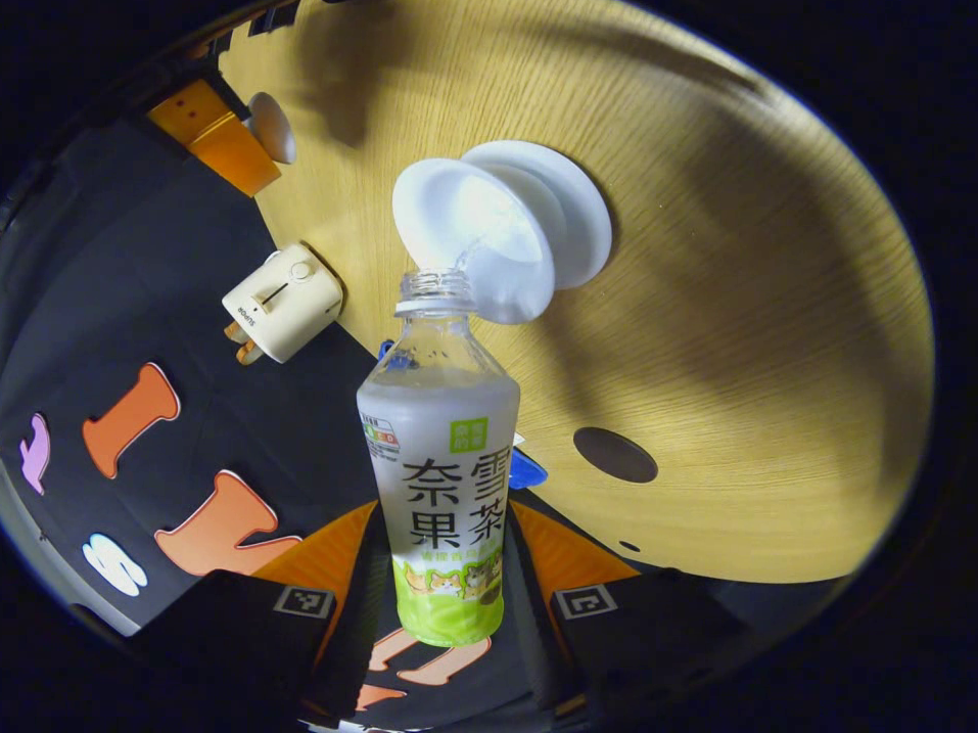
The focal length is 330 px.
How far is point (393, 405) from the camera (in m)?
0.101
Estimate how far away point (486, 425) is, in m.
0.102
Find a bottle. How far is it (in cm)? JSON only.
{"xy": [436, 394], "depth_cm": 10.0}
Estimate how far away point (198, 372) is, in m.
0.508
